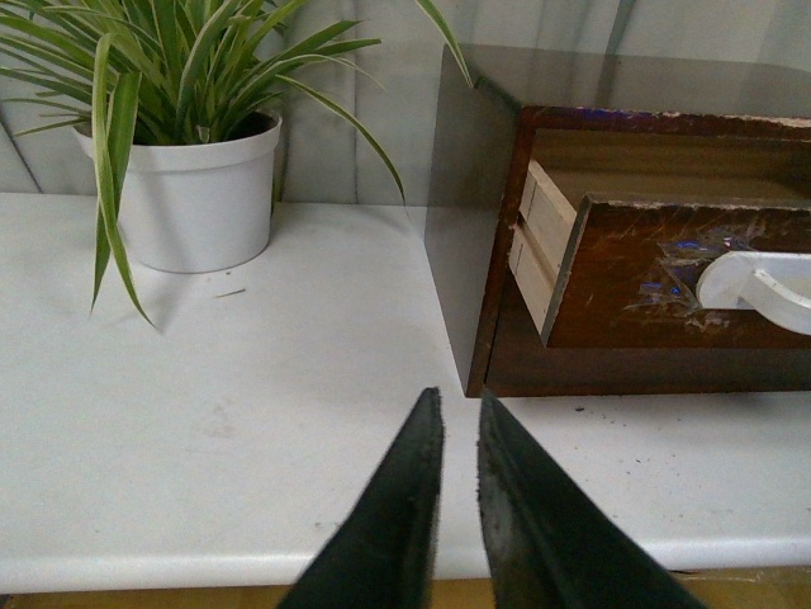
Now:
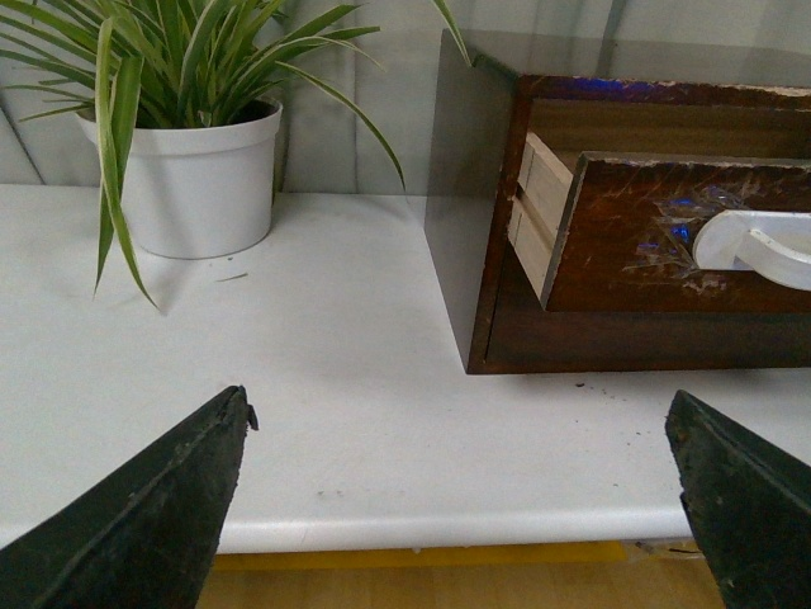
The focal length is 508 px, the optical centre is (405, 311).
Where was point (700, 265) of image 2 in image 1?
[703, 304]
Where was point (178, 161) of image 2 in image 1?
[175, 177]
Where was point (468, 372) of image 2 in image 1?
[467, 395]
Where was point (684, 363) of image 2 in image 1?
[685, 387]
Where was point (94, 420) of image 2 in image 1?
[89, 445]
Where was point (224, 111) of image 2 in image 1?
[223, 123]
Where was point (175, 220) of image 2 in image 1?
[173, 235]
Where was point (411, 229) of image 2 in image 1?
[410, 242]
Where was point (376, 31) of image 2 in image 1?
[377, 43]
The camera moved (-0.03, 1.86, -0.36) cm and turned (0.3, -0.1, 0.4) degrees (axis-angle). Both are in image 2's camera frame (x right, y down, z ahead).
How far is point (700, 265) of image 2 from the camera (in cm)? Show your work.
Same point in image 1: (703, 304)
Lens distortion: small
Without the rotation = (703, 304) rotated by (-0.3, 0.1, -0.4) degrees = (704, 305)
Parallax in y = 305 − 265 = 40 px
Pixels from centre = 305 − 311 = -6 px
Depth = (focal length × move down − pixels from centre × move ahead) ÷ parallax = (508 × 1.86 − (-6) × (-0.36)) ÷ 40 = (944.88 − 2.16) ÷ 40 = 942.72 ÷ 40 = 23.6 cm
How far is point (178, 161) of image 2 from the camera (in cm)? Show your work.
Same point in image 1: (175, 177)
Lens distortion: small
Without the rotation = (175, 177) rotated by (-0.3, 0.1, -0.4) degrees = (175, 182)
Parallax in y = 182 − 161 = 21 px
Pixels from centre = 182 − 311 = -129 px
Depth = (focal length × move down − pixels from centre × move ahead) ÷ parallax = (508 × 1.86 − (-129) × (-0.36)) ÷ 21 = (944.88 − 46.44) ÷ 21 = 898.44 ÷ 21 = 42.8 cm
